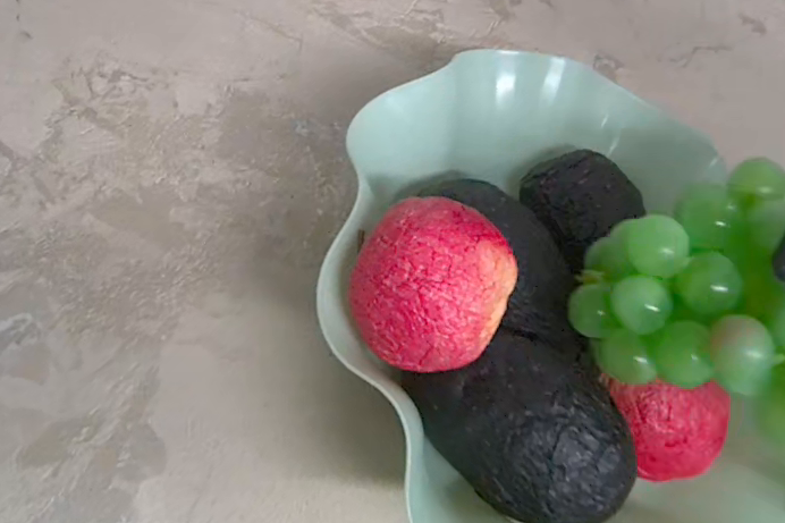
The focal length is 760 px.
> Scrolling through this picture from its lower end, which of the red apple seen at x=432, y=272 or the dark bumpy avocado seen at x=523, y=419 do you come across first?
the dark bumpy avocado
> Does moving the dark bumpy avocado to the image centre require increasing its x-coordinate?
no
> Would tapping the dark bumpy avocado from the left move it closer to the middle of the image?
no
